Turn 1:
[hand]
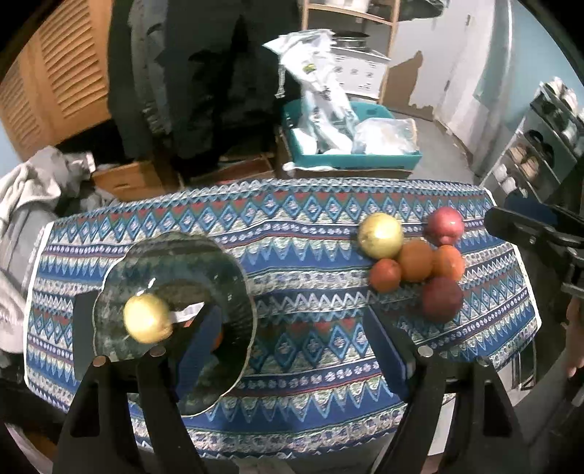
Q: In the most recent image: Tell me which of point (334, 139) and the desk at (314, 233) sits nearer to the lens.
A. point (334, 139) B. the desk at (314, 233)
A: B
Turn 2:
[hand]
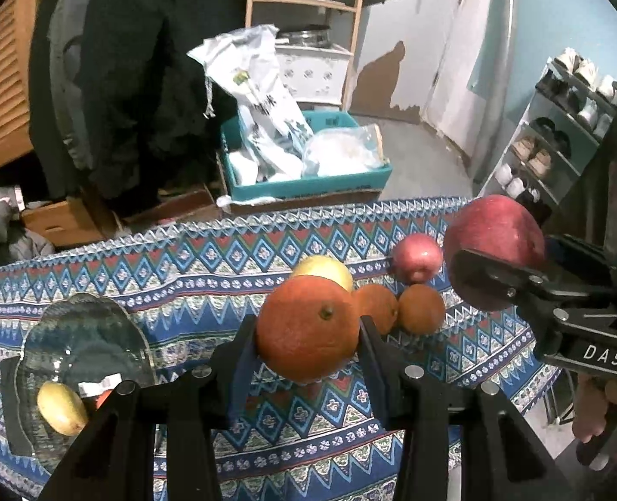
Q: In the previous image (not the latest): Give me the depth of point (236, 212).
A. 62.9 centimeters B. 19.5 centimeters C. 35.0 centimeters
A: C
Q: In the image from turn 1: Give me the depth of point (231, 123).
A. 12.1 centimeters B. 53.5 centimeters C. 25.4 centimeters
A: B
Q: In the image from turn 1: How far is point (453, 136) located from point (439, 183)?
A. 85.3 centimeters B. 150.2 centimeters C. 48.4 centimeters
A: B
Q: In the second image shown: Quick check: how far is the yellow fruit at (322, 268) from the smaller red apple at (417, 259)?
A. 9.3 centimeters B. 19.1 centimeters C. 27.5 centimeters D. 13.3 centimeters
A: D
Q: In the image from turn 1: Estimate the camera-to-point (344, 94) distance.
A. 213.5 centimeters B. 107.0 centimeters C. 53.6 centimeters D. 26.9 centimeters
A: C
